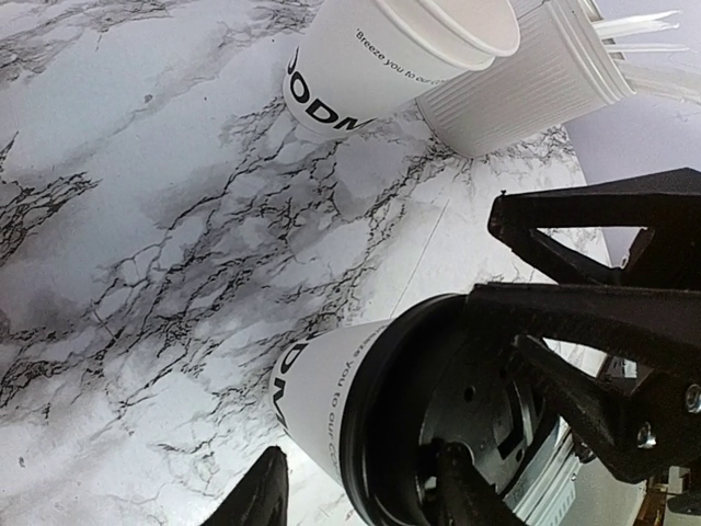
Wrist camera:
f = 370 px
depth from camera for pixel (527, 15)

Pixel (527, 15) sits about 18.2cm away.

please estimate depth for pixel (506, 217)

Looks like 11.7cm.

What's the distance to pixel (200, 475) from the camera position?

Approximately 15.9cm.

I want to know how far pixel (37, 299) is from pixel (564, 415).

approx 21.4cm

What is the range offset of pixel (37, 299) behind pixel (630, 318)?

Pixel (37, 299) is farther by 6.5cm.

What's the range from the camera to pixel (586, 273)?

Roughly 11.9cm from the viewpoint.

